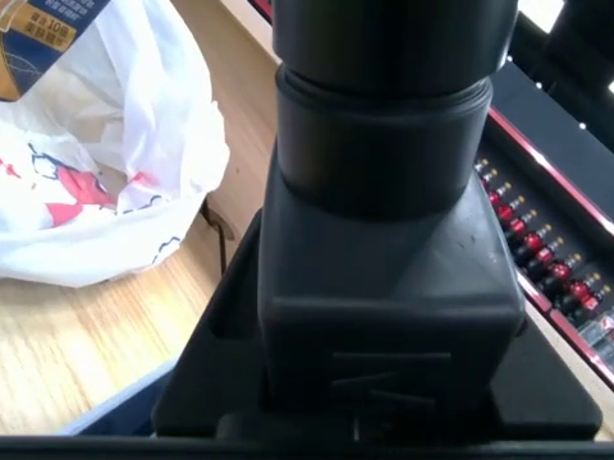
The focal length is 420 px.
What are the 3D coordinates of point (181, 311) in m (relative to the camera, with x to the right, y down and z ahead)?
(-0.083, 0.054, 0.282)

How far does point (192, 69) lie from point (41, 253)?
205mm

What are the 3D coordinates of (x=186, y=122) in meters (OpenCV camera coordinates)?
(-0.090, -0.081, 0.319)

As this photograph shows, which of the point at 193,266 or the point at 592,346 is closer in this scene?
the point at 193,266

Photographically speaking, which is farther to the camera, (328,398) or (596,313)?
(596,313)

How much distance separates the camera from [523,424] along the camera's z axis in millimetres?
63

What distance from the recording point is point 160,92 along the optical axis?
0.326 meters

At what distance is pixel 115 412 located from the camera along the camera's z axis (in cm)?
11.1

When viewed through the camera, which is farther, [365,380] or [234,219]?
[234,219]

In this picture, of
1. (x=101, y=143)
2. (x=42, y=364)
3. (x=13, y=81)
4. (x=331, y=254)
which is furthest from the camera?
(x=101, y=143)

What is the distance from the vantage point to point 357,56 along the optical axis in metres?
0.054

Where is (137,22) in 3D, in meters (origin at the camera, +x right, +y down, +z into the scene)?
(-0.125, -0.154, 0.314)

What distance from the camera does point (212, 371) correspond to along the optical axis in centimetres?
7.5

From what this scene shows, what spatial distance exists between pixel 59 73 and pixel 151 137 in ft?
0.358

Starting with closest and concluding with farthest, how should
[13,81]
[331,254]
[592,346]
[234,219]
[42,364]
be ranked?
[331,254] < [42,364] < [13,81] < [234,219] < [592,346]

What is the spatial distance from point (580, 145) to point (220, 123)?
2.154m

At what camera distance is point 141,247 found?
0.743ft

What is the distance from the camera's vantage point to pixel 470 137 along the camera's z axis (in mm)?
63

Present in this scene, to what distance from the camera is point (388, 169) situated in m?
0.062

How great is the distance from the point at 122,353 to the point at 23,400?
0.056m

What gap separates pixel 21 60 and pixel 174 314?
168 millimetres

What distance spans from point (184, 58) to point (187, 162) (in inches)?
3.61

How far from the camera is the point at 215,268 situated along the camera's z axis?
37.2cm
